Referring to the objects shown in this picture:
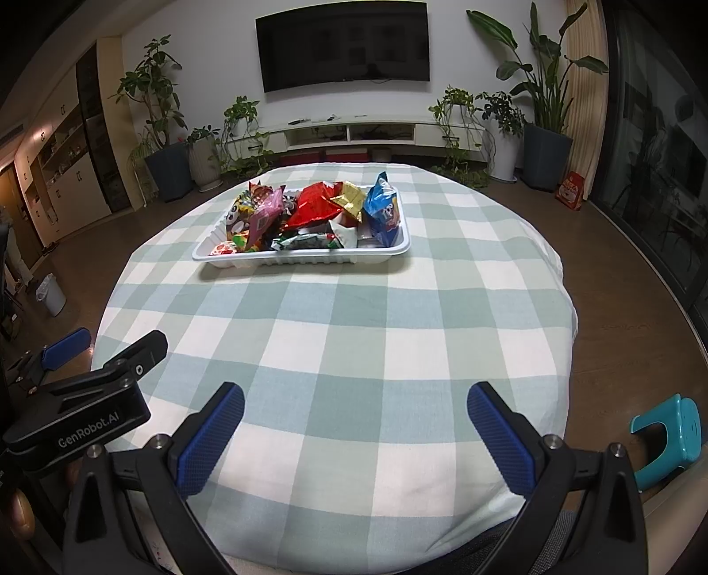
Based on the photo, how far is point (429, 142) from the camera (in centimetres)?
176.2

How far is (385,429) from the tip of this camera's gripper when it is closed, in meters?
0.076

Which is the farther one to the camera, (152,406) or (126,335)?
(126,335)

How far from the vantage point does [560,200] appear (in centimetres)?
170.8

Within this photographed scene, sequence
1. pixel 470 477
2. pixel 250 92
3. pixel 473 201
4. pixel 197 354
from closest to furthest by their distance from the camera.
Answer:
pixel 470 477 < pixel 197 354 < pixel 473 201 < pixel 250 92

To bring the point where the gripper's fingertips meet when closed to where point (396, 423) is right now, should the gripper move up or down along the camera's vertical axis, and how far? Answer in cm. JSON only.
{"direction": "down", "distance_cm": 4.9}

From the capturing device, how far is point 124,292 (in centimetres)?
32.1

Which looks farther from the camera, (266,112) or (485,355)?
(266,112)

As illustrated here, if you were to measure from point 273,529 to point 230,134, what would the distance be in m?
2.474

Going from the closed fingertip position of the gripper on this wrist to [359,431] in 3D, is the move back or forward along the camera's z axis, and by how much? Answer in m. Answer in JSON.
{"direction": "forward", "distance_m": 0.050}

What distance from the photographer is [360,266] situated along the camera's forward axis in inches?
12.31

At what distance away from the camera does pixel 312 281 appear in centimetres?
29.9

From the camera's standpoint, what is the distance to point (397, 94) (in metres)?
1.748

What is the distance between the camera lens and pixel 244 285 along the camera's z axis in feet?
1.000

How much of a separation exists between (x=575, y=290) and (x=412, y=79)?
1.970 metres

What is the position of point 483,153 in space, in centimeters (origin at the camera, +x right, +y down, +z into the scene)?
(108.5, -128.1, 184.7)

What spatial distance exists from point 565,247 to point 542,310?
4.941 feet

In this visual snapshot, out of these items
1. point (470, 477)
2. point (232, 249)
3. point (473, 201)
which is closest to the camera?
point (470, 477)

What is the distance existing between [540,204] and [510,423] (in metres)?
2.241

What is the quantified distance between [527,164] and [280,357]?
2.516m

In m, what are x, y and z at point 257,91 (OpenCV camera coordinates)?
(-0.819, -1.801, 1.660)

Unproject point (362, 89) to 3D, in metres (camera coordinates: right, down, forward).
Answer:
(0.065, -1.781, 1.727)

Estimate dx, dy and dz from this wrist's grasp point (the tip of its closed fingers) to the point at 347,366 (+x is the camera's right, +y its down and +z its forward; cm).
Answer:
(-0.7, 1.4, 9.2)

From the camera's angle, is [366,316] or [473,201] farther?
[473,201]

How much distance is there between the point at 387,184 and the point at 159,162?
2462mm

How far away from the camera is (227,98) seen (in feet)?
5.409

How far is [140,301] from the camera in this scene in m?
0.301
